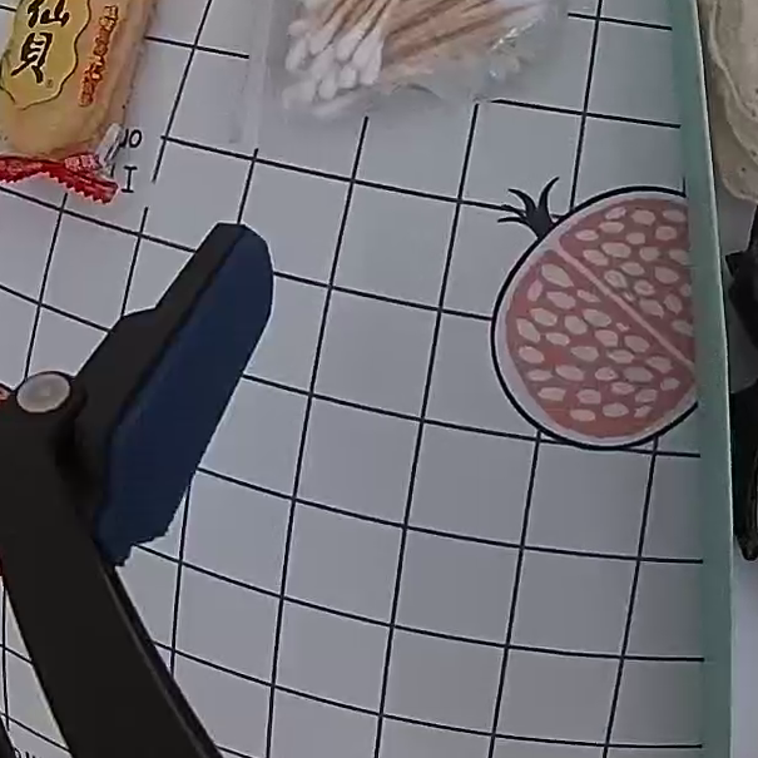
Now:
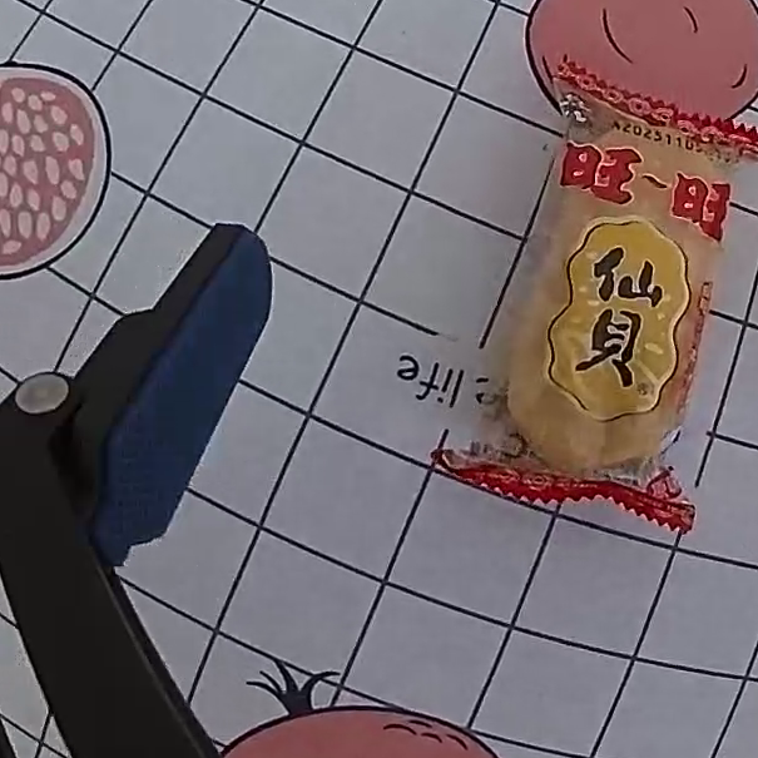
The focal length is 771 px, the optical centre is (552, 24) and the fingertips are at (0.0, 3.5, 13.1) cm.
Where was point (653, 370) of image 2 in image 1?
[57, 69]
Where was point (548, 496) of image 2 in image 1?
[11, 174]
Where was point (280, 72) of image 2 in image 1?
out of view
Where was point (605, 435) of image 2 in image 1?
[23, 119]
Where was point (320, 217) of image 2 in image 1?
out of view
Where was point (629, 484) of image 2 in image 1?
[60, 163]
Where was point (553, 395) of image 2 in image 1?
[3, 99]
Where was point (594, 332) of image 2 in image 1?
[23, 49]
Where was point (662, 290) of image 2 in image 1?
[69, 14]
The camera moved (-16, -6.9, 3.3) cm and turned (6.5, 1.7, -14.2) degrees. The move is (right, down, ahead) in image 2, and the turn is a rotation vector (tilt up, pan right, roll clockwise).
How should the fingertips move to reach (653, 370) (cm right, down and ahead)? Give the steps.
In image 1: (57, 69)
Lens distortion: too large to triangulate
Estimated depth ≈ 13.9 cm
Right of the camera ≈ 2.0 cm
Down from the camera ≈ 6.8 cm
From the fingertips = (right, down, depth) - fingertips = (2.0, 6.8, 13.9) - (0.0, 3.5, 13.1) = (2.0, 3.3, 0.8) cm
Is that point where the fingertips would close? no
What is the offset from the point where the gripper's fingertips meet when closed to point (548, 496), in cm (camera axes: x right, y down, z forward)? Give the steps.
In image 1: (11, 174)
Lens distortion: too large to triangulate
Estimated depth ≈ 12.9 cm
Right of the camera ≈ -0.1 cm
Down from the camera ≈ 9.1 cm
From the fingertips = (right, down, depth) - fingertips = (-0.1, 9.1, 12.9) - (0.0, 3.5, 13.1) = (-0.1, 5.6, -0.2) cm
Is that point where the fingertips would close? no
